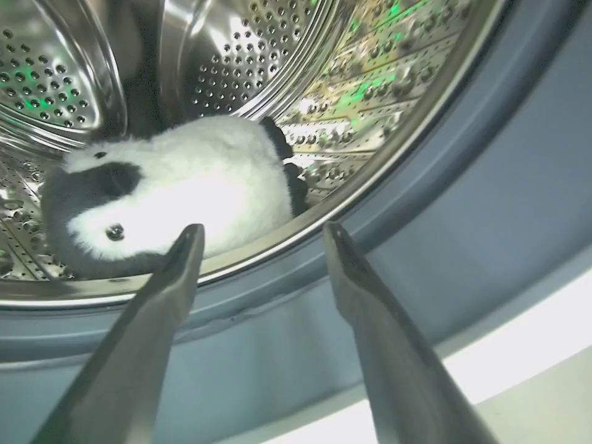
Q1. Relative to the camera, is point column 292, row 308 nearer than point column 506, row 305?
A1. nope

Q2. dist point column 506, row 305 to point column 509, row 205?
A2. 3.9 cm

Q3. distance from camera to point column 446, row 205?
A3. 14.7 cm

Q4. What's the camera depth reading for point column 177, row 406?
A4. 13.1 cm

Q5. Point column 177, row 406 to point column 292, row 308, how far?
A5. 7.0 cm

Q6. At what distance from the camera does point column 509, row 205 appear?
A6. 12.5 cm

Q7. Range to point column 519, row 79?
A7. 12.5 cm

